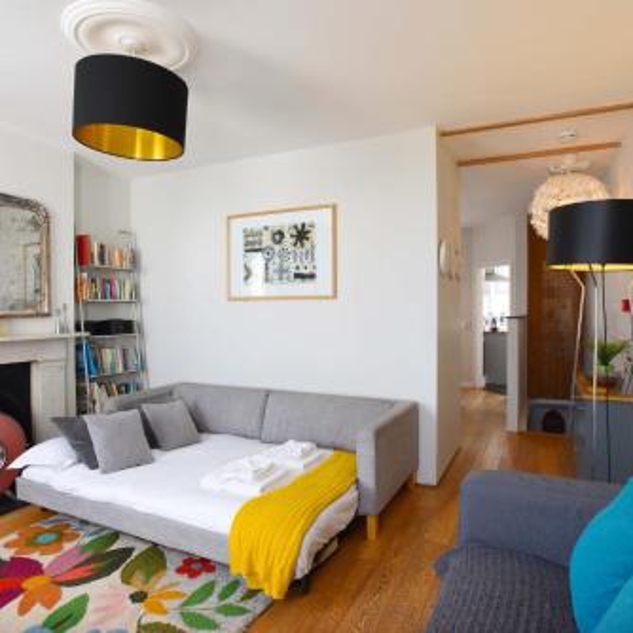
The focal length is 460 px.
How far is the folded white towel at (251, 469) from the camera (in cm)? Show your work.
Opposite edges: (217, 473), (276, 465)
Actual size ≈ 32.5 cm
Size in pixels = √((276 - 217)² + (473 - 465)²) = 60 px
Distance from the camera = focal length · actual size / size in pixels = 460 · 32.5 / 60 = 249.2 cm
